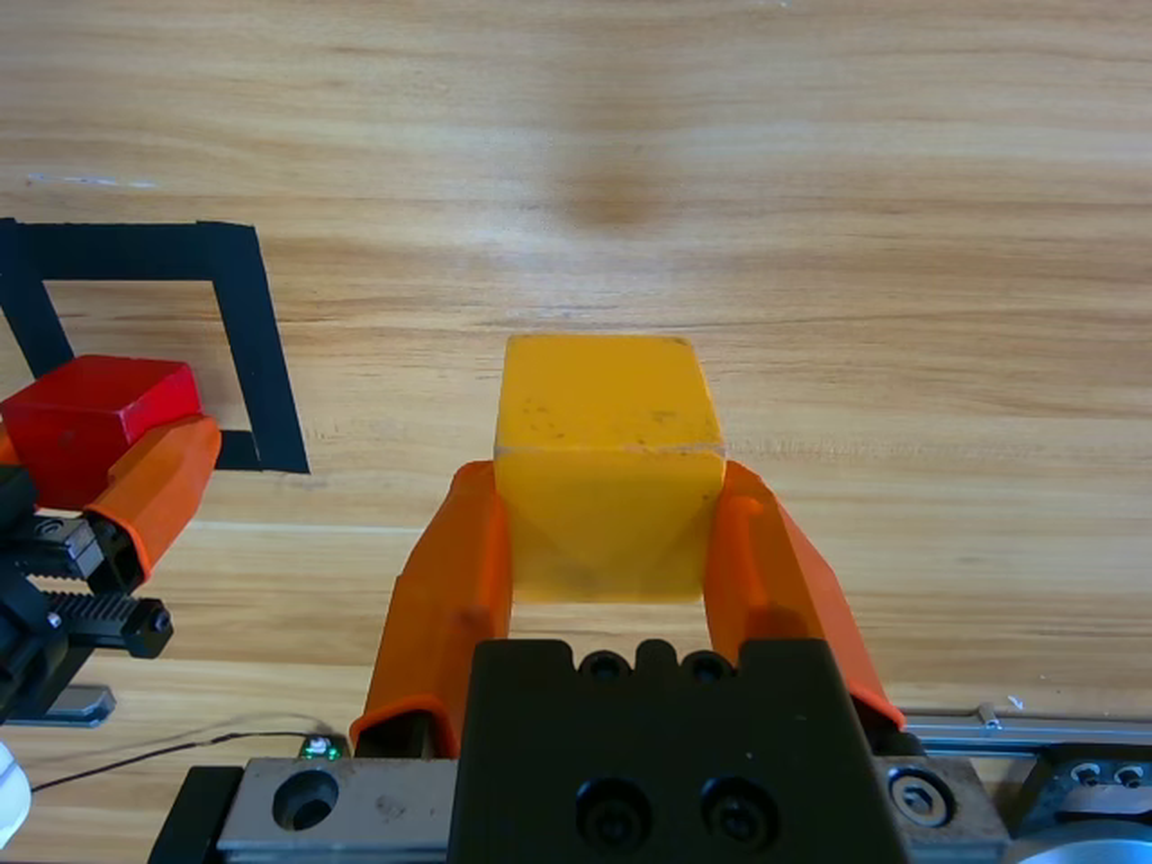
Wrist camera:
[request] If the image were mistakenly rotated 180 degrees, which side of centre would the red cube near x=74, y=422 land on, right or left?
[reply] right
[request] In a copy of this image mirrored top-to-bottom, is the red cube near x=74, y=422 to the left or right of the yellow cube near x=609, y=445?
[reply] left
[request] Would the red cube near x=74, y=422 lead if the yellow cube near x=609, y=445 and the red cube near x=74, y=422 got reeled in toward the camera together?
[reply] no
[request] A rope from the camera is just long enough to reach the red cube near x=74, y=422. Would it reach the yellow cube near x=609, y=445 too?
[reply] yes
